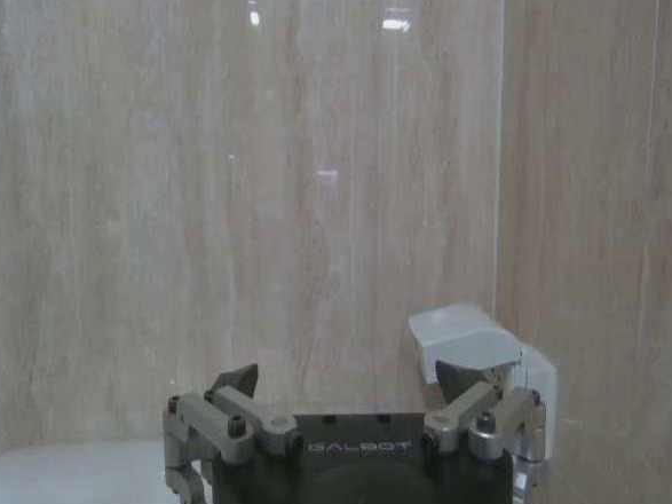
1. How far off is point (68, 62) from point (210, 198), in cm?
~21.9 centimetres
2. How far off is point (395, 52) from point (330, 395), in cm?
~36.6 centimetres
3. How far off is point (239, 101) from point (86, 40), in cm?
~20.1 centimetres
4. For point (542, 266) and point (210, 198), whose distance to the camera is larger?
point (210, 198)
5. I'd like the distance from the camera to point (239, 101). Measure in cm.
~49.0 centimetres
